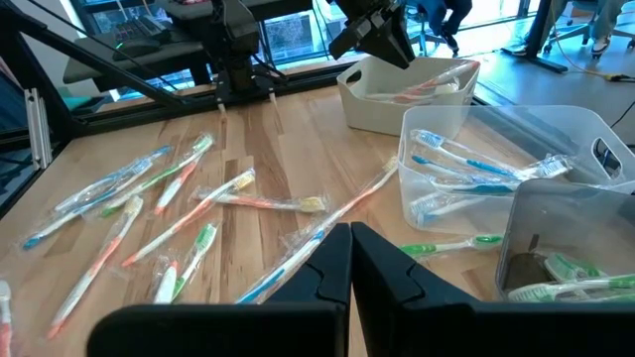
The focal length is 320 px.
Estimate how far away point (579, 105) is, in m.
2.176
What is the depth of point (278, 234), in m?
0.361
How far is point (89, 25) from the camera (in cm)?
297.2
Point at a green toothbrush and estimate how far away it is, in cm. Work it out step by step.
Pixel: (205, 237)
Endpoints: (174, 286), (213, 226)
Apparent size = sqrt((213 - 174)**2 + (286 - 226)**2) = 72 px
True size ~ 7.6 cm
Distance = focal length * true size / apparent size = 320 * 7.6 / 72 = 33.8 cm
